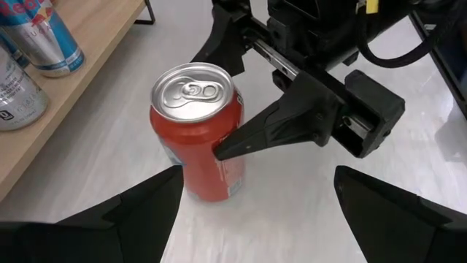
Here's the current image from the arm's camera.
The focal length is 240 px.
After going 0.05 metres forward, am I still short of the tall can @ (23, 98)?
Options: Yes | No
Yes
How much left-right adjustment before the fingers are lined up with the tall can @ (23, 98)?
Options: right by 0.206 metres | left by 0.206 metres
left by 0.206 metres
